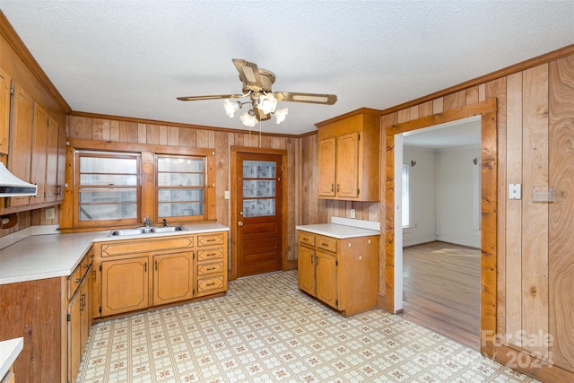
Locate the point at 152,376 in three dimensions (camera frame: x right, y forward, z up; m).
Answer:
(-1.03, 2.10, -1.42)

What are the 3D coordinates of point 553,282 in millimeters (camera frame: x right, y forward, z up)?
(1943, 1991, -666)

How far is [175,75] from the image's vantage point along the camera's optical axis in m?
2.30

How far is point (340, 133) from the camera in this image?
3561 millimetres

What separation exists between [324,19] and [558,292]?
247 cm

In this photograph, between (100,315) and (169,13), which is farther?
(100,315)

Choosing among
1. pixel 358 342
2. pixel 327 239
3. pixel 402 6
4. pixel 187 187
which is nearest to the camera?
pixel 402 6

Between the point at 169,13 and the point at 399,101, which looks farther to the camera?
the point at 399,101

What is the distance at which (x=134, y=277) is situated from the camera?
10.1 feet

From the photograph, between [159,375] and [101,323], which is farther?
[101,323]

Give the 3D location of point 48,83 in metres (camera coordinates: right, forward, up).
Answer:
(-2.10, 2.41, 0.95)

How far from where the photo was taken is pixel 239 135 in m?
4.39

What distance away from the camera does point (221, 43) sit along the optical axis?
178 centimetres

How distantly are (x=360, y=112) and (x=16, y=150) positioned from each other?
10.0 feet

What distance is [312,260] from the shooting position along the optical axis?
138 inches

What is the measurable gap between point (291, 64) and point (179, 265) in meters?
2.63

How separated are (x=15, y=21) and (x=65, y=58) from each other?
17.9 inches

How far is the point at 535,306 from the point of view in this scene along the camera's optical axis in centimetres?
207

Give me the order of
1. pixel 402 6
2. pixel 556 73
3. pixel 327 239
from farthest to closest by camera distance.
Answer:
pixel 327 239 > pixel 556 73 > pixel 402 6

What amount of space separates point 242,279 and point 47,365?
8.94ft

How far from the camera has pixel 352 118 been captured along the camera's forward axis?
3379 millimetres

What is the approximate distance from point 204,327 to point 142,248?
3.72ft

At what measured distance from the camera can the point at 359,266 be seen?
3.19 metres
